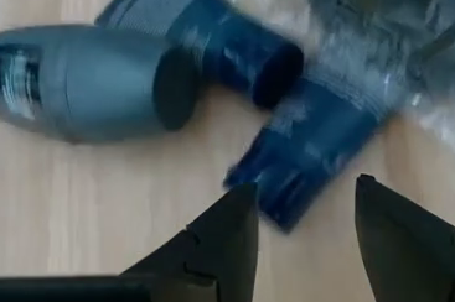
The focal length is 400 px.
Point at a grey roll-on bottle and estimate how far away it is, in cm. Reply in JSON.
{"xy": [87, 84], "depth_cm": 13.2}
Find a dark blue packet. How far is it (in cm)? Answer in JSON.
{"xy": [165, 5], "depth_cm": 16.0}
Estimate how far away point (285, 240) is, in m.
0.14
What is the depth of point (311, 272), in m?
0.14
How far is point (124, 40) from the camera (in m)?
0.14
